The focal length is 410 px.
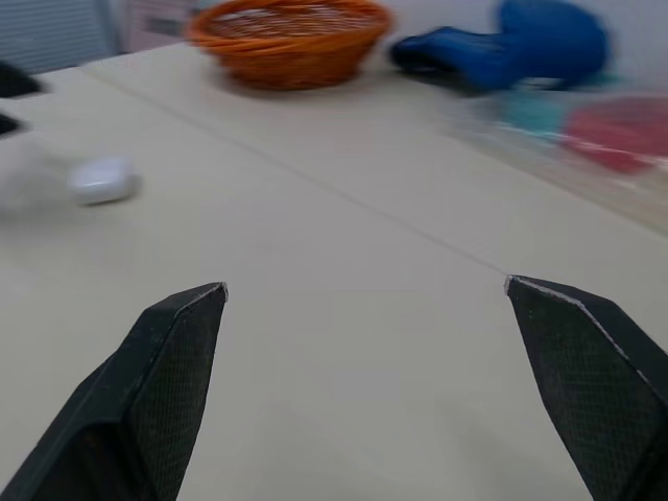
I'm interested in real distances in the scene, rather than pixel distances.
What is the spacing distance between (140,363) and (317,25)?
72.6 centimetres

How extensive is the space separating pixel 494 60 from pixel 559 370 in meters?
0.484

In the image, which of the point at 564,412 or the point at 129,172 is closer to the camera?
the point at 564,412

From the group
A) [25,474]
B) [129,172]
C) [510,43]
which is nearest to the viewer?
[25,474]

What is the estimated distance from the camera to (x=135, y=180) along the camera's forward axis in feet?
1.161

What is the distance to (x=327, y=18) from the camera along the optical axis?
67.0 centimetres

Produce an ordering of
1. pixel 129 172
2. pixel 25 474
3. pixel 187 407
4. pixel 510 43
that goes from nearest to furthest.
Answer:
pixel 25 474, pixel 187 407, pixel 129 172, pixel 510 43

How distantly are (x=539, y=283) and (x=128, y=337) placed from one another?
8.4cm

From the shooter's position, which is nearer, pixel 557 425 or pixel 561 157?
pixel 557 425

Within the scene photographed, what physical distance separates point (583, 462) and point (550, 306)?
2.9cm

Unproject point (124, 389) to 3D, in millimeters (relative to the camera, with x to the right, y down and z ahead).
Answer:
(-31, 20, 59)

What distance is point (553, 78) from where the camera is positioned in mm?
434

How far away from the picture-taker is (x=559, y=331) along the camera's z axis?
79 millimetres

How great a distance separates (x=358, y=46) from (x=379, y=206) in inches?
10.77

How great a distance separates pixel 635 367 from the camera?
60 mm

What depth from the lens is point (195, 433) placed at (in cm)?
8.0

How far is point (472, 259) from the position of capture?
277mm

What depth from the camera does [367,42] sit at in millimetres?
499

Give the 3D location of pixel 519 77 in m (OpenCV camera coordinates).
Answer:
(0.204, -0.192, 0.447)

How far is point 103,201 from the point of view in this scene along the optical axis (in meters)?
0.326

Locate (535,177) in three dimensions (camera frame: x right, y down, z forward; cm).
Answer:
(18.3, -6.7, 36.9)

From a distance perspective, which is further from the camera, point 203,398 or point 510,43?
point 510,43

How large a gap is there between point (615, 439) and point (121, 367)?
0.257ft
